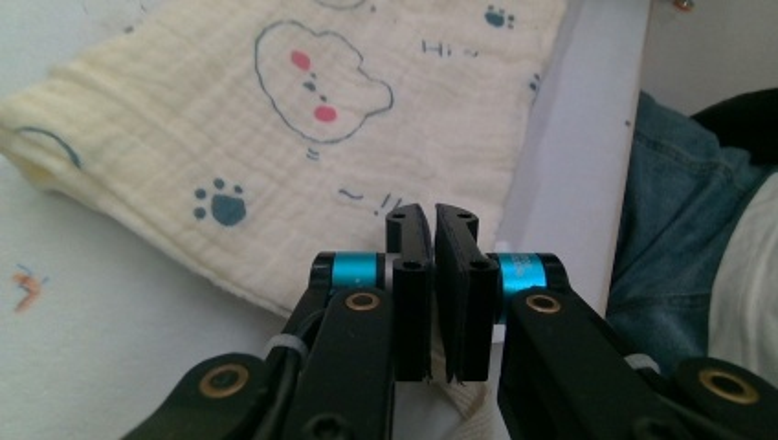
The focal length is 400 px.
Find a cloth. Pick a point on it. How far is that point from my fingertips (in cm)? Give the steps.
Where the fingertips would meet: pixel (423, 246), depth ≈ 11.4 cm
Cloth: pixel (266, 120), depth ≈ 14.1 cm
Forward = object depth − fingertip depth = 14.1 − 11.4 = 2.7 cm
Right of the fingertips ≈ -5.3 cm
Down from the fingertips ≈ -4.3 cm
Distance = √(forward² + right² + down²) = √(2.7² + (-5.3)² + (-4.3)²) = 7.3 cm
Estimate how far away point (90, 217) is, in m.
0.12
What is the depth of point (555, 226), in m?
0.14
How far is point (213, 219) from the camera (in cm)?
11.9
